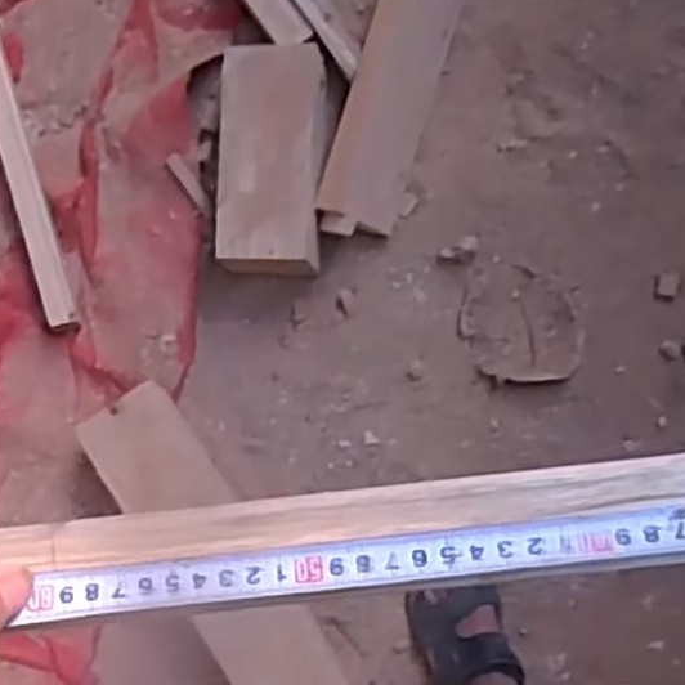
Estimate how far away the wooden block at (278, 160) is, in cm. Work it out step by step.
Edge pixels: (276, 44), (266, 273)
Real size ≈ 28.4 cm
Size in pixels = √((276 - 266)² + (273 - 44)²) = 229 px
Focal length ≈ 990 px
Distance from the camera = focal length · real size / size in pixels = 990 · 28.4 / 229 = 122.8 cm
